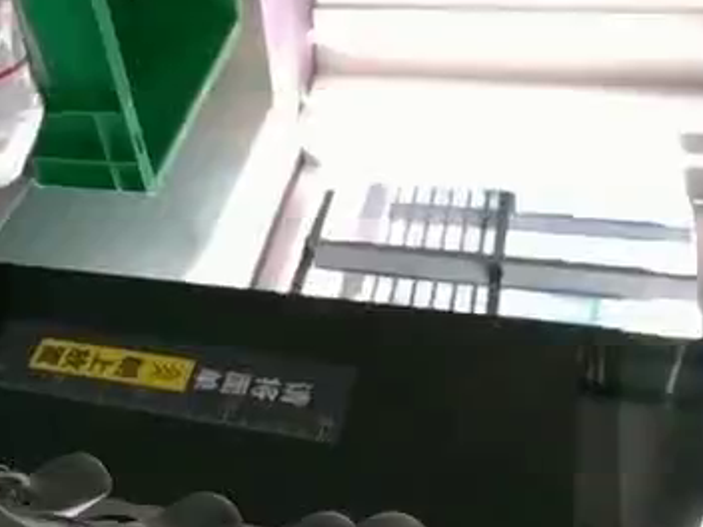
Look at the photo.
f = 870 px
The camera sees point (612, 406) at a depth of 44.9 cm.
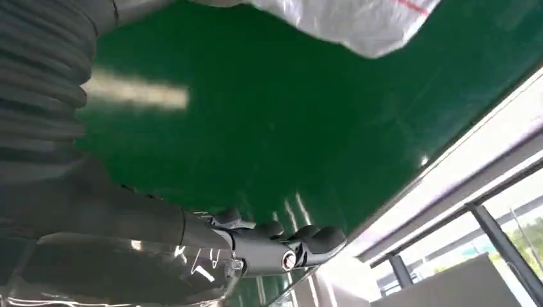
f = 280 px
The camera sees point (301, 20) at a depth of 34.8 cm.
